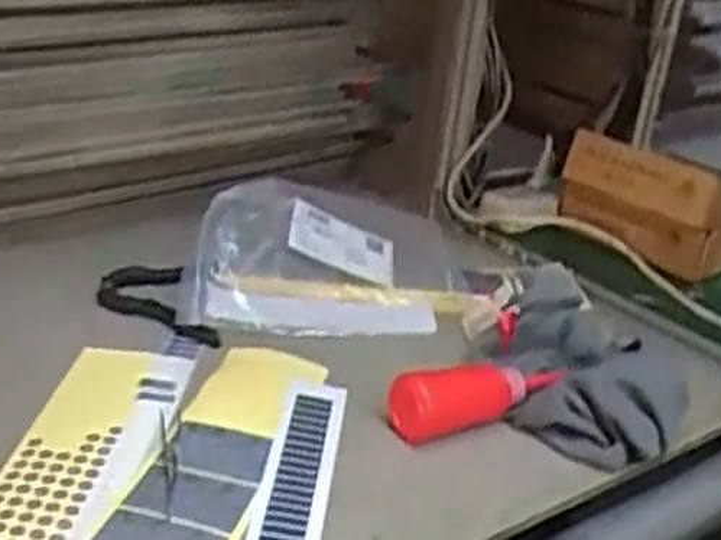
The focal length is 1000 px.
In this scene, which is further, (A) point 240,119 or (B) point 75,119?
(A) point 240,119

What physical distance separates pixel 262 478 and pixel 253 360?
0.160 meters

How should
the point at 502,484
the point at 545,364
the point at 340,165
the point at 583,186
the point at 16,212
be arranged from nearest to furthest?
the point at 502,484 < the point at 545,364 < the point at 16,212 < the point at 583,186 < the point at 340,165

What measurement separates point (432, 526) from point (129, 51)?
0.737 meters

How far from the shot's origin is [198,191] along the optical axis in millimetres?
1171

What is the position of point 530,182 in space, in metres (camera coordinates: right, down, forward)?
(0.214, -0.110, 1.272)

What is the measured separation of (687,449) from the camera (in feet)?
2.547

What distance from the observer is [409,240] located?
1.037 m

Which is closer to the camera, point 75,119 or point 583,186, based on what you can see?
point 75,119

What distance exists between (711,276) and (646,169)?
0.138 metres

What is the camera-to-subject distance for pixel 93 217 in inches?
41.46

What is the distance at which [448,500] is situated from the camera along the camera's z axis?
0.656 metres

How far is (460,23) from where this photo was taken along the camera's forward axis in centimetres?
117.4

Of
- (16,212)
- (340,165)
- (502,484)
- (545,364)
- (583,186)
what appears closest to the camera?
(502,484)

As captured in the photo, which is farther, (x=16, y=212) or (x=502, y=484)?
(x=16, y=212)

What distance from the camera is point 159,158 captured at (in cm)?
108.1

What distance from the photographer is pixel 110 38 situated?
1151 mm

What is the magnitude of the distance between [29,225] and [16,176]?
5.5 centimetres

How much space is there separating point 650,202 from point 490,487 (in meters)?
0.549

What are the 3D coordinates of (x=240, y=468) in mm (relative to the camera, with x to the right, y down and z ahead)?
(-81, 134, 675)

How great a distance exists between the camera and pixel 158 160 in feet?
3.548

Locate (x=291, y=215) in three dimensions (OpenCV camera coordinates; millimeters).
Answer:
(-69, -54, 1001)

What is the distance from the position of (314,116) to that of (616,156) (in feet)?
1.309
